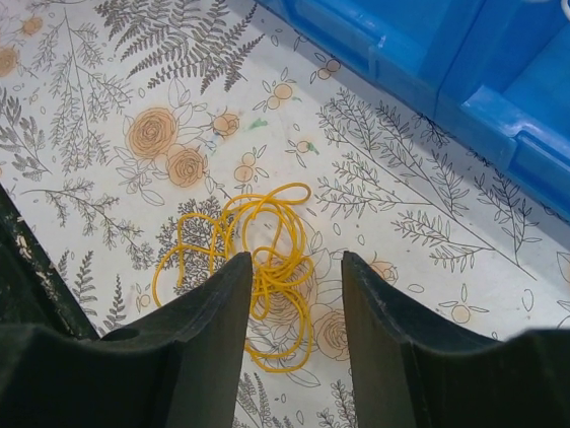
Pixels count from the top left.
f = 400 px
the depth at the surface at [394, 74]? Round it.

19 centimetres, roughly.

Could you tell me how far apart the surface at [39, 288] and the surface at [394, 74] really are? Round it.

Approximately 28 centimetres.

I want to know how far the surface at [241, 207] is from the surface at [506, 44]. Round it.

About 16 centimetres apart.

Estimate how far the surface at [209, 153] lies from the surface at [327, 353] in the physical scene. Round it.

~15 centimetres

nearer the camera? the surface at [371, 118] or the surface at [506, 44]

The surface at [506, 44], I think.

